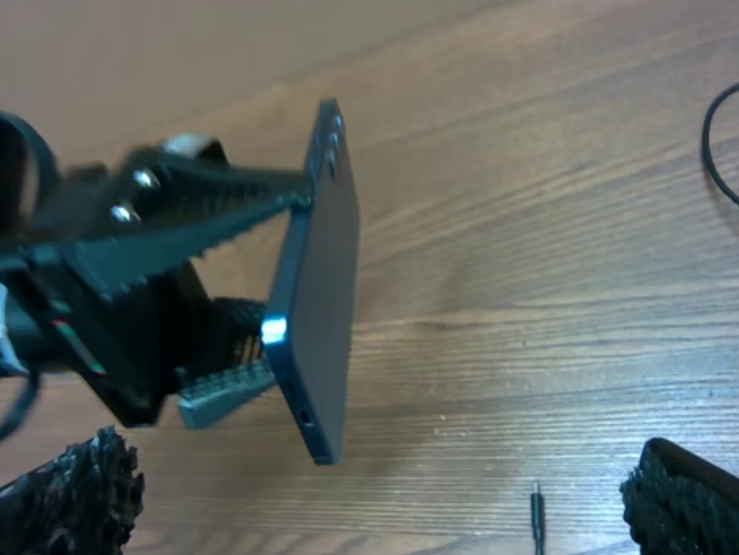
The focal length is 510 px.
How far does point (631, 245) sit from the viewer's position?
0.368 meters

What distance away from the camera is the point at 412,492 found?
360 millimetres

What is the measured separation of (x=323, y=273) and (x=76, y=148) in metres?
0.790

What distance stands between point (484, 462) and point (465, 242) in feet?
0.588

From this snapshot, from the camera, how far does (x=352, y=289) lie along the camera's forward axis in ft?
0.754

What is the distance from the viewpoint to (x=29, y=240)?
16.3 cm

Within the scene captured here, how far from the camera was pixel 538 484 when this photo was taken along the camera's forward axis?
1.071ft

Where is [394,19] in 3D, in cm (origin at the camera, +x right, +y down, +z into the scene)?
(3.0, -29.7, 58.4)

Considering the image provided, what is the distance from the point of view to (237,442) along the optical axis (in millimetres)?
445

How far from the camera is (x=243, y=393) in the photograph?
8.76 inches

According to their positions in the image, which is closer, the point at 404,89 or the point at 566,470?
the point at 566,470

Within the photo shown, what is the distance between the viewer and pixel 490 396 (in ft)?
1.198

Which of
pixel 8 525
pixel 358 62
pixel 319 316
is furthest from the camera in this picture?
pixel 358 62

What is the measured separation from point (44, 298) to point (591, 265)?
0.341 metres

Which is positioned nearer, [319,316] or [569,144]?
[319,316]

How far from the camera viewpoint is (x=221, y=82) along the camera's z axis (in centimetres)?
67.6

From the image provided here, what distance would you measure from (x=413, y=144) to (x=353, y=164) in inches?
2.66

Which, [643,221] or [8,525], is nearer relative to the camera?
[8,525]

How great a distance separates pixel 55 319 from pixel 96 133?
0.707 metres

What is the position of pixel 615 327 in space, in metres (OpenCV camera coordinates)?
(0.171, 0.034, 0.348)

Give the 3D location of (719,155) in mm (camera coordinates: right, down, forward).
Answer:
(262, -92, 369)

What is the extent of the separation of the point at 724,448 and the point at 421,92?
1.377 ft

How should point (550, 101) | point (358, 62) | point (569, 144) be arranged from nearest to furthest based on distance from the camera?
point (569, 144), point (550, 101), point (358, 62)
